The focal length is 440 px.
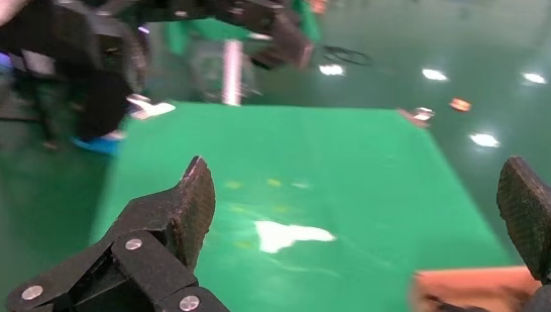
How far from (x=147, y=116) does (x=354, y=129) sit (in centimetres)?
40.5

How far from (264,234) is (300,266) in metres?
0.075

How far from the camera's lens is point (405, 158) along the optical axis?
832mm

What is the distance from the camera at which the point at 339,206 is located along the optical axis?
0.715m

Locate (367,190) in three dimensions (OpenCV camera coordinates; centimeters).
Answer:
(16.0, 5.9, 74.9)

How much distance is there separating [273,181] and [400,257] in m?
0.245

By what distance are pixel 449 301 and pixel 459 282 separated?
2.9 centimetres

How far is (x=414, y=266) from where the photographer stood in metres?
0.625

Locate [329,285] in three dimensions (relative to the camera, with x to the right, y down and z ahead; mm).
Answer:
(74, 175, 596)

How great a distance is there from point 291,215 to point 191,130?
27.4cm

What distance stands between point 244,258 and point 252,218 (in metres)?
0.078

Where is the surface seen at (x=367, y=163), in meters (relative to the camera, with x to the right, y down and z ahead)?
(0.173, 0.013, 0.807)

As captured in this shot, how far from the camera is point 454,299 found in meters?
0.573

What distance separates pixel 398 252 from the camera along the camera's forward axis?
2.094 feet

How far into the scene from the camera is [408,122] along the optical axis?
93.1cm

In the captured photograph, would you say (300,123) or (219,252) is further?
(300,123)

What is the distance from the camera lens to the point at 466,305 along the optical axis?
1.845ft

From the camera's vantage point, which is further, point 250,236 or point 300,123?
point 300,123

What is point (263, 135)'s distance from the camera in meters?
0.854

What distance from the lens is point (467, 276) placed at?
1.864 ft
